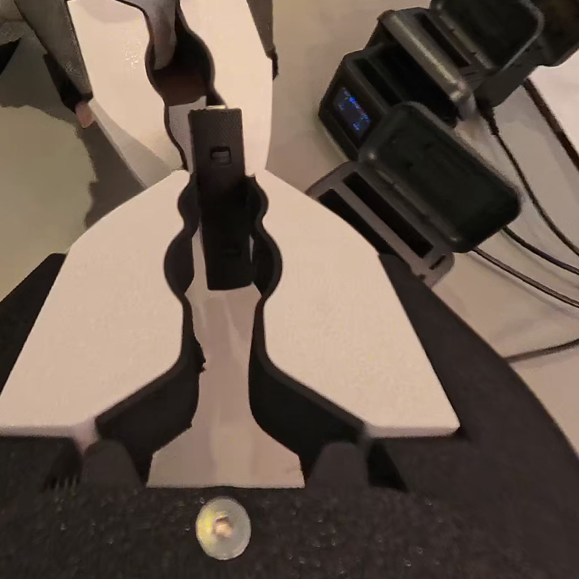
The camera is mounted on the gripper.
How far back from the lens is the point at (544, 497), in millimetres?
Maybe 66 millimetres.
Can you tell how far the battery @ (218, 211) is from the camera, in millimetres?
The depth is 134 millimetres.
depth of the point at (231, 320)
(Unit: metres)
Close to 0.249 metres.
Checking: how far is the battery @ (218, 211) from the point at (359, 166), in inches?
I get 5.4 inches.
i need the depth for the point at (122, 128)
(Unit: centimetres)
Looks like 14.5 centimetres.
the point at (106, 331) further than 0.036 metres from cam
Yes
